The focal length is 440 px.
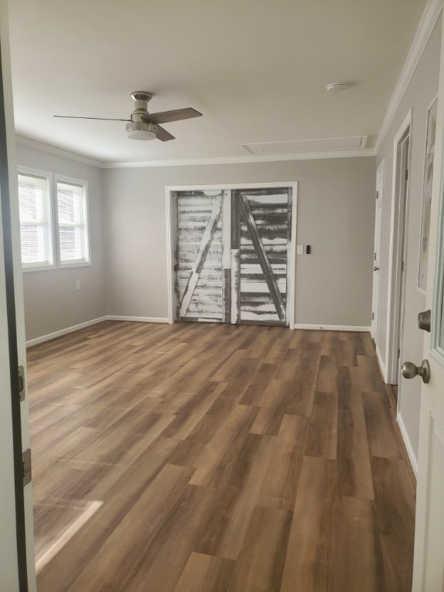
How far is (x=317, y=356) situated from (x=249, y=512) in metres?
2.90

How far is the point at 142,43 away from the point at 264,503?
268cm

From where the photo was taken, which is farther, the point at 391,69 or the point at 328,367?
the point at 328,367

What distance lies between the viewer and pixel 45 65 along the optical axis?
2951 mm

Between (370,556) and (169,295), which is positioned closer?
(370,556)

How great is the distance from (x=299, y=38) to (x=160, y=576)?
9.32 feet

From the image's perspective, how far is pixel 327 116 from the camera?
4172 mm

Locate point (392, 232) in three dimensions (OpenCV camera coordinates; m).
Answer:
(1.46, -0.54, 3.73)

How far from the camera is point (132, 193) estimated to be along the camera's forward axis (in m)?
6.68

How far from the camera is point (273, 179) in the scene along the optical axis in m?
6.09

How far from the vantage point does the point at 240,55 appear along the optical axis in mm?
2787

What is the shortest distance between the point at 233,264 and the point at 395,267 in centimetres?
310

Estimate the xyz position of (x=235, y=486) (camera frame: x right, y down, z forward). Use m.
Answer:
(0.07, 1.01, 2.31)

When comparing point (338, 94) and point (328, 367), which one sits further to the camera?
point (328, 367)

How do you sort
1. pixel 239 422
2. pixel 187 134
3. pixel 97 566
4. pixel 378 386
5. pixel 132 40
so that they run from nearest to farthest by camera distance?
pixel 97 566, pixel 132 40, pixel 239 422, pixel 378 386, pixel 187 134

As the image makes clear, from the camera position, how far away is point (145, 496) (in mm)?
2240

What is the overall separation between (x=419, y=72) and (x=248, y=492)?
264 centimetres

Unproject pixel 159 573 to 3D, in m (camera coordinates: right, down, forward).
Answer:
(-0.25, 1.10, 1.73)

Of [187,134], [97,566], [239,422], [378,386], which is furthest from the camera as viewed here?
[187,134]

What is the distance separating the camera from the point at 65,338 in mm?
5824

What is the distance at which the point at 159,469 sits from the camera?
8.17ft

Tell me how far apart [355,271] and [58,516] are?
485cm

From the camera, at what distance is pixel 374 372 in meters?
4.25
